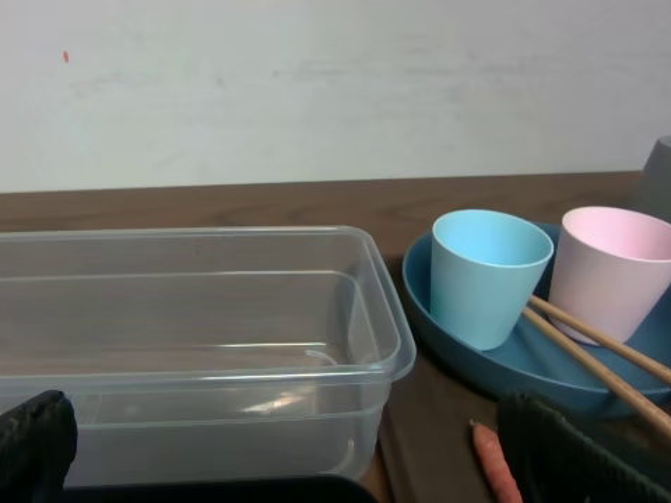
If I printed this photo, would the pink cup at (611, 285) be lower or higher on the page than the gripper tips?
In the photo, the pink cup at (611, 285) appears higher than the gripper tips.

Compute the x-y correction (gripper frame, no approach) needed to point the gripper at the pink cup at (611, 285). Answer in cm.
To line the gripper up with the pink cup at (611, 285) in its own frame, it should move 21.5 centimeters to the right and 7.7 centimeters down.

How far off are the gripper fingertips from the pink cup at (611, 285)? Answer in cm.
The fingertips are 29.4 centimeters from the pink cup at (611, 285).

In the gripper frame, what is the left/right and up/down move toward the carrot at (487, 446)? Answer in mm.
To center the carrot at (487, 446) on the tool axis, the gripper moves 113 millimeters to the right and 135 millimeters down.

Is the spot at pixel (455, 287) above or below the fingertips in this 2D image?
In the 2D image, the spot at pixel (455, 287) is above the fingertips.

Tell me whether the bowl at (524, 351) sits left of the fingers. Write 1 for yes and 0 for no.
0

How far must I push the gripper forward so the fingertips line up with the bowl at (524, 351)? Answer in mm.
Around 193 millimeters forward.

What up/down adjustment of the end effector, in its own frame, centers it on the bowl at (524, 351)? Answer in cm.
The up/down move of the end effector in its own frame that lines it up with the bowl at (524, 351) is 13.7 centimeters down.

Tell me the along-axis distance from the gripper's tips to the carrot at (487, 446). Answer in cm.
10.7 centimeters in the pointing direction.

